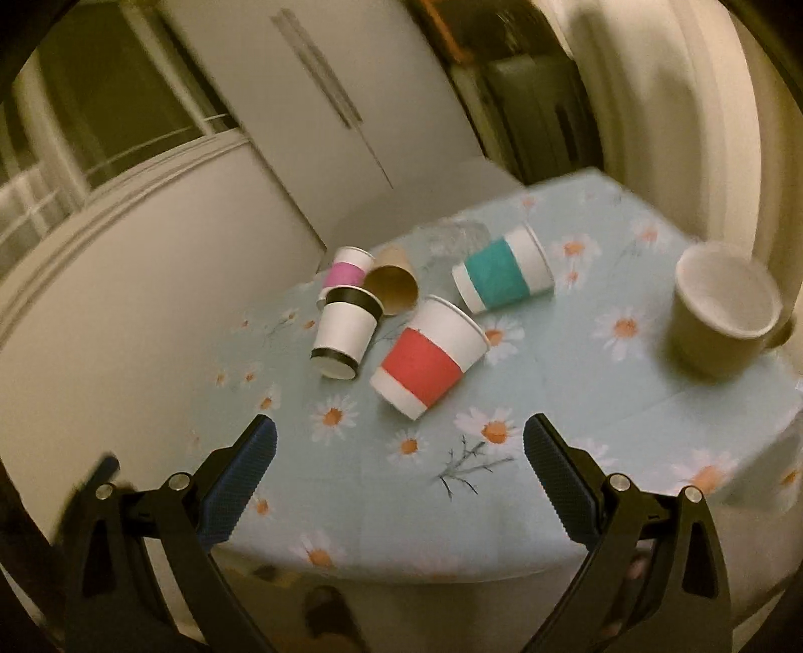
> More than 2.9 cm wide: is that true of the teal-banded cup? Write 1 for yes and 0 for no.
1
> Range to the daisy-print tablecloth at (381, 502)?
22.5 cm
